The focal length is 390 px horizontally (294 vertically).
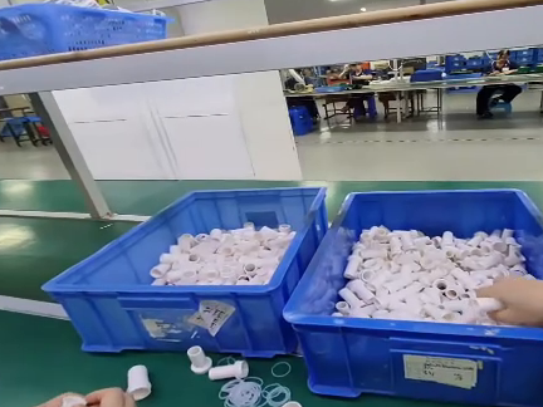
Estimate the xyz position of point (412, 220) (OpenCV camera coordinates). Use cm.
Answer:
(31.3, 4.9, 83.6)

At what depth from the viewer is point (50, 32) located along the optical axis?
0.625 m

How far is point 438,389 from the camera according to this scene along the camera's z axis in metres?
0.473

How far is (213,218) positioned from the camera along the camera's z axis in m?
1.061

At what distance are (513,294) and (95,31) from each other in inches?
31.59

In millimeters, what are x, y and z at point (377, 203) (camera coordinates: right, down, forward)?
(238, -1, 847)

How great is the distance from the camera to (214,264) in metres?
0.872

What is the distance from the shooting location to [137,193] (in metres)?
1.988

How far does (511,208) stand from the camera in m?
0.739

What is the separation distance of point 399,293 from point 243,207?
52.7 cm

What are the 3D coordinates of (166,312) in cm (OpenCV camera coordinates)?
(-14.8, 21.4, 64.0)

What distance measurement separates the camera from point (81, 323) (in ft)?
2.261

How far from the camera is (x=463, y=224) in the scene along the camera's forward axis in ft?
2.663

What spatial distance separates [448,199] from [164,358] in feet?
2.098

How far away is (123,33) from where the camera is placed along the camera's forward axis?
72.5 centimetres
